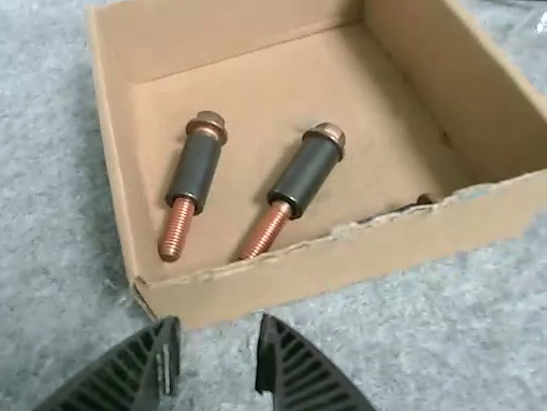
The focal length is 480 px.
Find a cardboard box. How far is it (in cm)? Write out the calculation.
Location: (311, 267)
Endpoints: (109, 177), (515, 68)
Apparent span = sqrt((515 - 109)^2 + (177 - 68)^2) = 420 px
Actual span: about 15.2 cm
Depth = focal length * actual span / apparent span = 480 * 15.2 / 420 = 17.4 cm
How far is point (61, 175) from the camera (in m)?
0.247
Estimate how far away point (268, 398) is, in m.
0.177
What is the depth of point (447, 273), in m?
0.193
